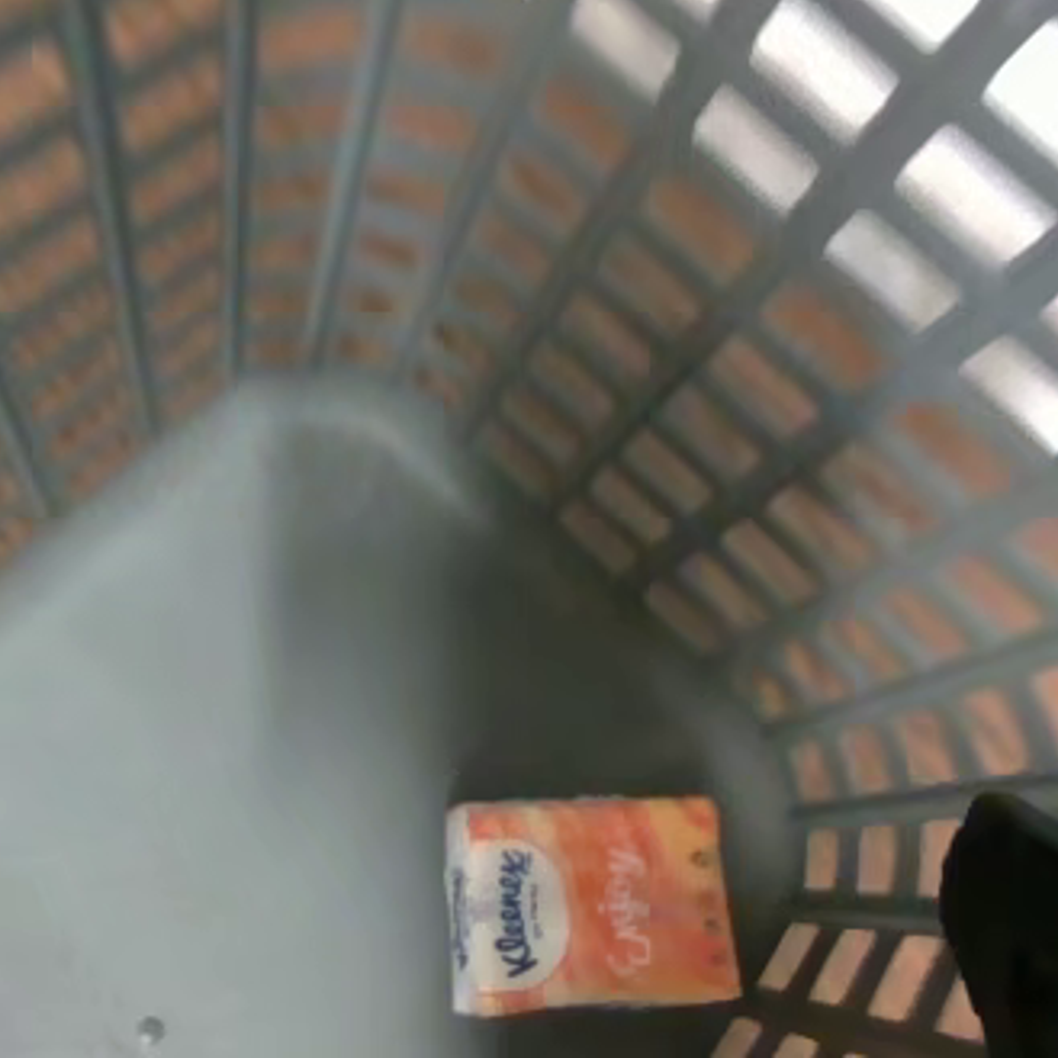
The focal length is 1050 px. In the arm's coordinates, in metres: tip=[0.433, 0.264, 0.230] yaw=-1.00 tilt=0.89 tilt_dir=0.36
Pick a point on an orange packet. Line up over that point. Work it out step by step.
Orange packet: at (583, 879)
Where the gripper would land: (246, 901)
Error right in the image ≈ 0.085 m
Error up in the image ≈ 0.006 m
Image right, in the arm's axes = (cos(yaw), sin(yaw)) = (cos(-1.00), sin(-1.00)) = (0.540, -0.841)
Image up, in the arm's axes = (-sin(yaw), cos(yaw)) = (0.841, 0.540)
Move = error right * image right + error up * image up = 0.085 * (0.540, -0.841) + 0.006 * (0.841, 0.540) = (0.051, -0.068) m
New position = tip + move = (0.433, 0.264) + (0.051, -0.068) = (0.484, 0.196) m
Length of the move = sqrt(0.051^2 + (-0.068)^2) = 0.085 m
Lined up to begin with (within 0.02 m)? 0.085 >= 0.02, so no
